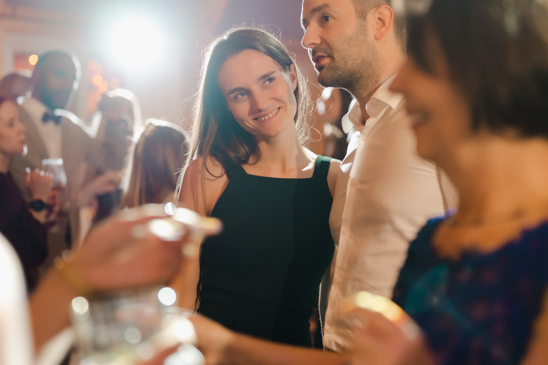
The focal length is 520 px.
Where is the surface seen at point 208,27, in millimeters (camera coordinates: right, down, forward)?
(-870, -2062, 6889)

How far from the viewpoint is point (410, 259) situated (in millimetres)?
889

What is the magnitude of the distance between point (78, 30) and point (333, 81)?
548 cm

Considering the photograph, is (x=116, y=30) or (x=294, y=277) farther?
(x=116, y=30)

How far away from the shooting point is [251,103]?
183 centimetres

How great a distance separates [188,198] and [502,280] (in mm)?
1297

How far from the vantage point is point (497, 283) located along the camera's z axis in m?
0.66

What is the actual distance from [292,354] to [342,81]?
3.68 feet

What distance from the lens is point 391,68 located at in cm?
182

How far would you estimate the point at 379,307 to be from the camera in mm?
656

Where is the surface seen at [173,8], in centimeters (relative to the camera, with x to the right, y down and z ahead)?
(-135, -235, 698)

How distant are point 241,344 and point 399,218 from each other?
0.61 metres

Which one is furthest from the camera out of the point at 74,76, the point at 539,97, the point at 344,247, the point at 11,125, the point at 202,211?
the point at 74,76

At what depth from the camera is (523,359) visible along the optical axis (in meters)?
0.60

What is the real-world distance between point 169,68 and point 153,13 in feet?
2.46

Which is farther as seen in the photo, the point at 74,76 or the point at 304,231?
the point at 74,76

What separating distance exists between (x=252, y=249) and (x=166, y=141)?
1094 mm

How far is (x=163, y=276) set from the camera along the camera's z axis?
2.33 feet

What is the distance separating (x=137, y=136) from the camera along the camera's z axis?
284cm

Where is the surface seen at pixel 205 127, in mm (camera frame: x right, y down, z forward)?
(-259, -210, 1966)

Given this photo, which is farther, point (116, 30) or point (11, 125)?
point (116, 30)

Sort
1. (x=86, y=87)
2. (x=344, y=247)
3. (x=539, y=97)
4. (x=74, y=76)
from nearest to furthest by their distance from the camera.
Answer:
1. (x=539, y=97)
2. (x=344, y=247)
3. (x=74, y=76)
4. (x=86, y=87)

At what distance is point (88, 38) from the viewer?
21.3 ft
